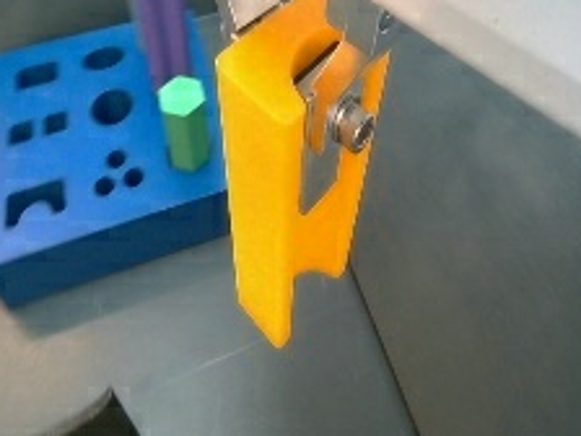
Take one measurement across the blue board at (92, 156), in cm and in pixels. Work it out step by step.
True span ≈ 22.9 cm
Opposite edges: (65, 41), (118, 268)
Apparent span = √((118 − 65)² + (268 − 41)²) = 233 px
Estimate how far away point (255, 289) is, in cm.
17.4
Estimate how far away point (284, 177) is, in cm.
12.4
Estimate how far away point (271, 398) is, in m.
0.332
